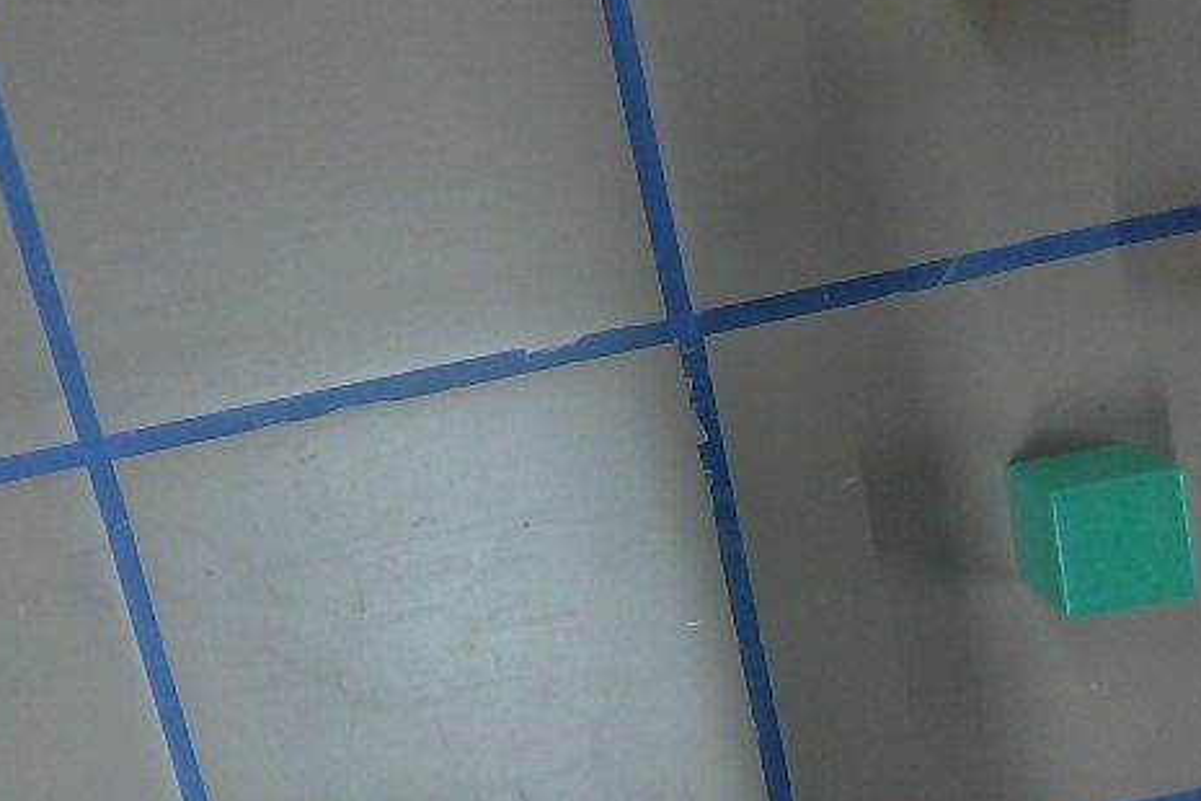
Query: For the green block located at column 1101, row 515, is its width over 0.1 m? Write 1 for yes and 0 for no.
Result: 0
